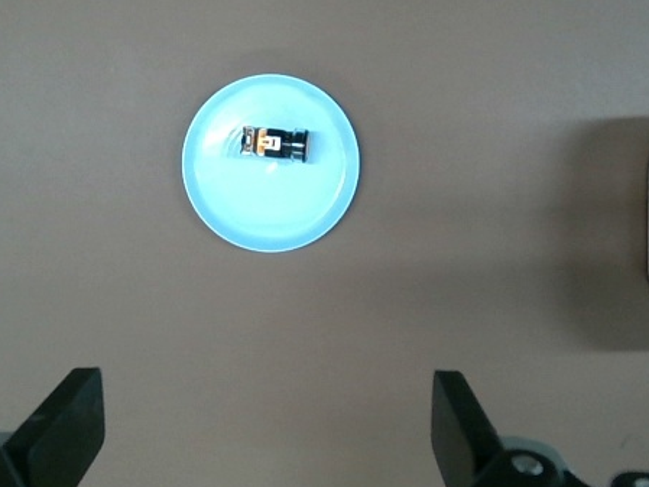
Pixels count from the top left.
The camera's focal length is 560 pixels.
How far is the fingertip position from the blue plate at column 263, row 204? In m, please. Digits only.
0.443
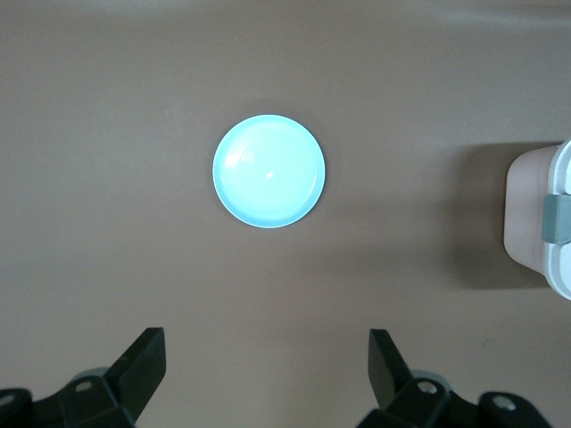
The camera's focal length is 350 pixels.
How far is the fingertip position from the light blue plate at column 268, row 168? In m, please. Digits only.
0.442
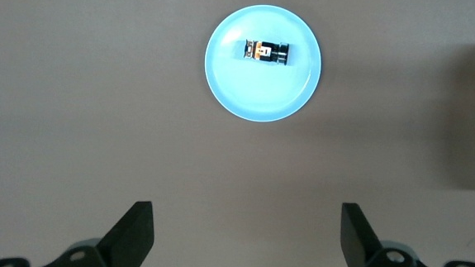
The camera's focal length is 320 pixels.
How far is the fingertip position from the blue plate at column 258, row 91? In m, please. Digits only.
0.377
